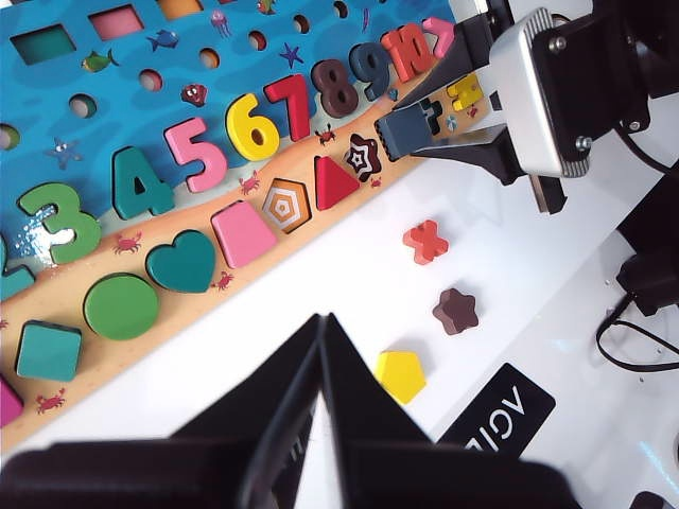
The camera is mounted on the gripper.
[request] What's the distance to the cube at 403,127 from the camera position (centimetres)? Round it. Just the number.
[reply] 35
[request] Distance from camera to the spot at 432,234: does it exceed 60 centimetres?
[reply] no
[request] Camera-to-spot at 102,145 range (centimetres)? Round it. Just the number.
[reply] 25
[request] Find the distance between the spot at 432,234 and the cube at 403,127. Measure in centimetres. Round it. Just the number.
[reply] 8
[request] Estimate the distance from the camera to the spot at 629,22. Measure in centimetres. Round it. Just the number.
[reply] 23
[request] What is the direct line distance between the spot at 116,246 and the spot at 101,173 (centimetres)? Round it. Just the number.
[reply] 4
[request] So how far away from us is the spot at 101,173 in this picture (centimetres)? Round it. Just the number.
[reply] 25
